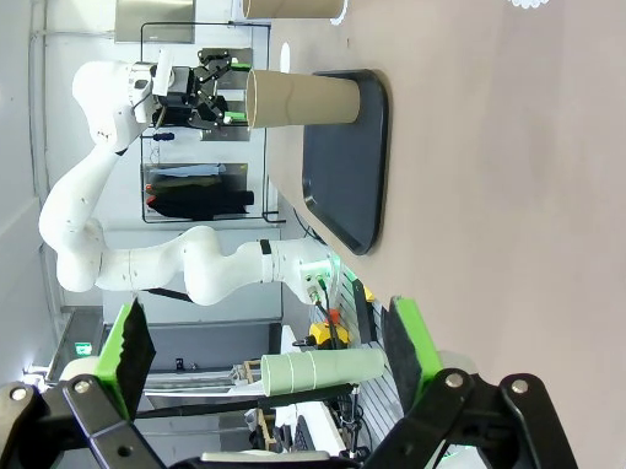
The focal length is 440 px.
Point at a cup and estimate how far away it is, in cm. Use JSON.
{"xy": [279, 100], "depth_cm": 59.5}
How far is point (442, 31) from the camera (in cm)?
41.6
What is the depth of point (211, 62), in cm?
78.1
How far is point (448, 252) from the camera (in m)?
0.425
